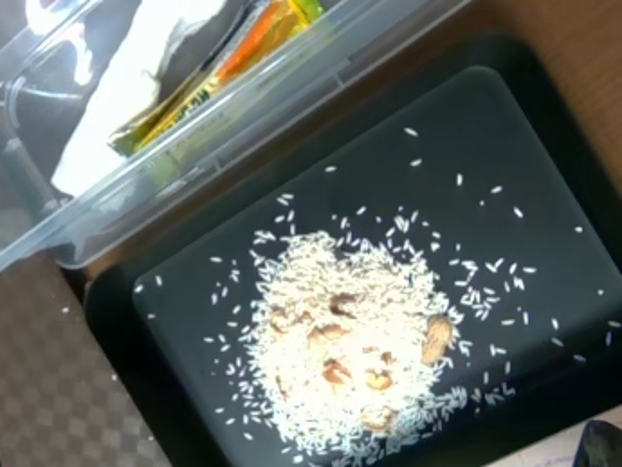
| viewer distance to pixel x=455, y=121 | 316mm. |
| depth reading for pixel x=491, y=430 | 320mm. |
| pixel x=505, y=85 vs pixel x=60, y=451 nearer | Pixel x=505, y=85. |
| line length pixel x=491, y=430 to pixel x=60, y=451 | 275mm. |
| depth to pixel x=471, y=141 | 315mm. |
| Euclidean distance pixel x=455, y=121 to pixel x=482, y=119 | 14mm. |
